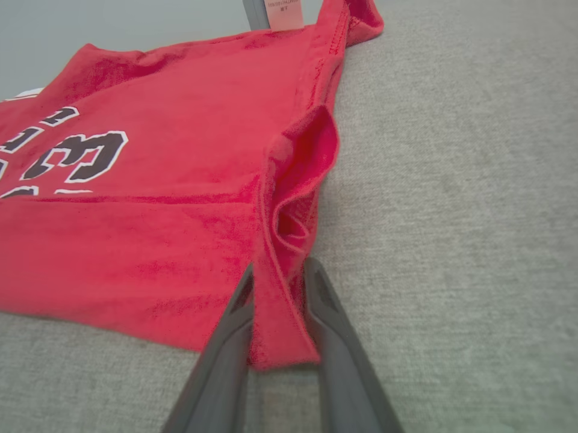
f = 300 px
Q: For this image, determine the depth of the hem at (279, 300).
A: 7.5 centimetres
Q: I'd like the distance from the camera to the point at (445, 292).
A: 8.5 centimetres
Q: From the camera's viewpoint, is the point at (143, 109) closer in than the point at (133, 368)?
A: no
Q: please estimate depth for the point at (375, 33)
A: 21.2 centimetres
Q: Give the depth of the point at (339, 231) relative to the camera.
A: 10.6 centimetres
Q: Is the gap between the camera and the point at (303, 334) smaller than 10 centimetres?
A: yes
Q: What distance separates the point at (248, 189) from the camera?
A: 12.2 centimetres
